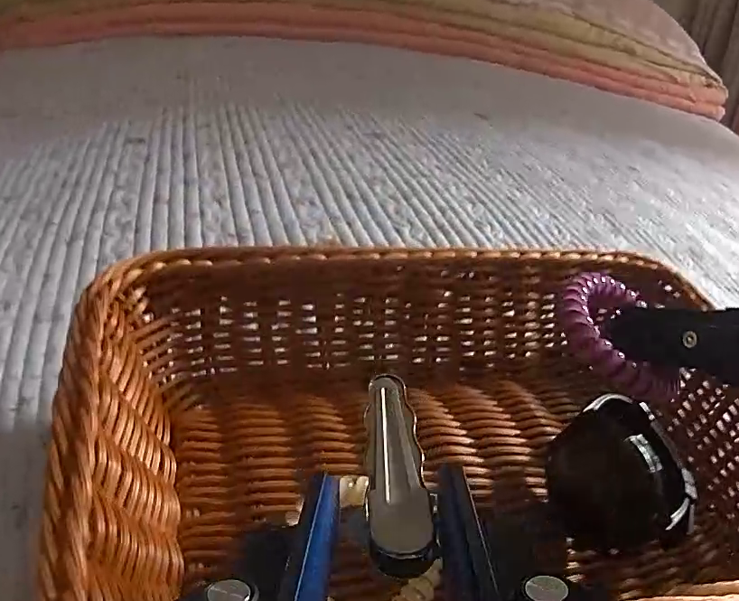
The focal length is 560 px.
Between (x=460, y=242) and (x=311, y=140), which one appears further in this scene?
(x=311, y=140)

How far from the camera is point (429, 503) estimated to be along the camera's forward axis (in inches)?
4.53

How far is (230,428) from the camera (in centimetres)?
21.1

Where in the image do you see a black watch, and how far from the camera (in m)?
(617, 484), 0.168 m

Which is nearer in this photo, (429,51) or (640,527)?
(640,527)

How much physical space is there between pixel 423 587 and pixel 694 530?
0.462 feet

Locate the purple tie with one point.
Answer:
(590, 313)

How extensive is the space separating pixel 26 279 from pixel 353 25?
0.832 m

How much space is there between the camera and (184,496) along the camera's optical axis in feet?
0.600

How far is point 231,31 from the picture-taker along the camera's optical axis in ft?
2.859

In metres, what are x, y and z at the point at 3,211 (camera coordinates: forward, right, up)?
(0.335, -0.263, 0.070)

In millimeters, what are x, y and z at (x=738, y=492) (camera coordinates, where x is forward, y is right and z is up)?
(207, 173, -86)

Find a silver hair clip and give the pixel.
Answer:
(391, 466)

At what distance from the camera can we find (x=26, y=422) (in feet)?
0.673

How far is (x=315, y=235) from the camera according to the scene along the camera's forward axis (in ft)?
1.188

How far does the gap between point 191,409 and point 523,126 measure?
0.596m

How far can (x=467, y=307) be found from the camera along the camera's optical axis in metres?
0.249

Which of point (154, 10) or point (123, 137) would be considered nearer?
point (123, 137)

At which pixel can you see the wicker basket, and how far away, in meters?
(111,439), 0.152 meters

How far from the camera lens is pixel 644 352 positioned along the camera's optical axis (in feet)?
0.520

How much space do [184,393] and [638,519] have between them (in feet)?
0.590
